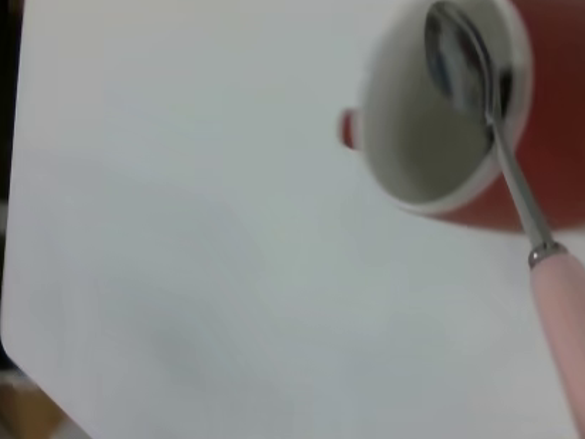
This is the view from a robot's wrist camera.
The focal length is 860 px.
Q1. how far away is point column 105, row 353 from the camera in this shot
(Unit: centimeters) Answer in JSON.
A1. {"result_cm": 69.0}

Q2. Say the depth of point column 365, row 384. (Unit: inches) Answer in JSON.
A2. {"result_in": 17.5}

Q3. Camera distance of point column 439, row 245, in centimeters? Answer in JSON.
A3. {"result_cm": 40.5}

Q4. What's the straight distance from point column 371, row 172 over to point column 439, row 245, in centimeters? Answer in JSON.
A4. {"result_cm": 10.4}

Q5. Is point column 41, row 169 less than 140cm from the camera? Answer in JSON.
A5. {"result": true}

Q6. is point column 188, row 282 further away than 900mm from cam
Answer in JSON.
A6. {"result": false}

